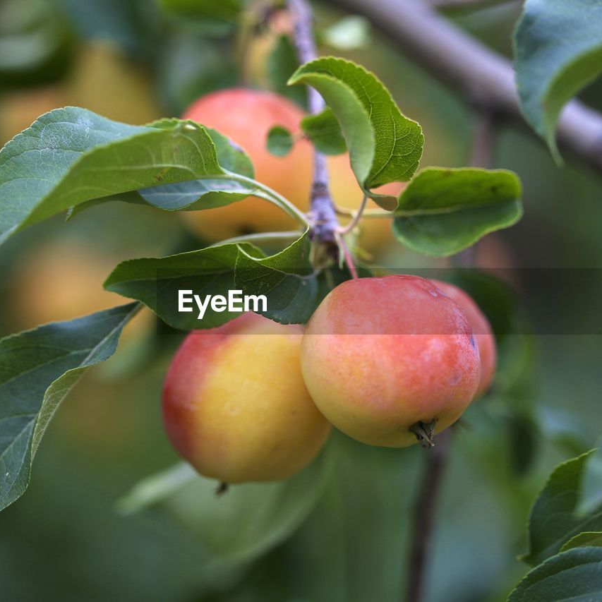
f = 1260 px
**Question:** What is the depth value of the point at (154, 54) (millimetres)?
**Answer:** About 458 millimetres.

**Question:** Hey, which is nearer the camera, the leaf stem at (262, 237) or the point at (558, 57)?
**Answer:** The point at (558, 57) is closer.

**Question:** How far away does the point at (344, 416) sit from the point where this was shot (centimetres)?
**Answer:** 26.5 centimetres, roughly.

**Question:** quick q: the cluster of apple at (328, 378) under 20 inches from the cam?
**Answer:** Yes.

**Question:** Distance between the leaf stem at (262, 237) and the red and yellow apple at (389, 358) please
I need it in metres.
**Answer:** Best guess: 0.061 metres.

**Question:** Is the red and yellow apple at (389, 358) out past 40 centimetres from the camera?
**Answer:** No.

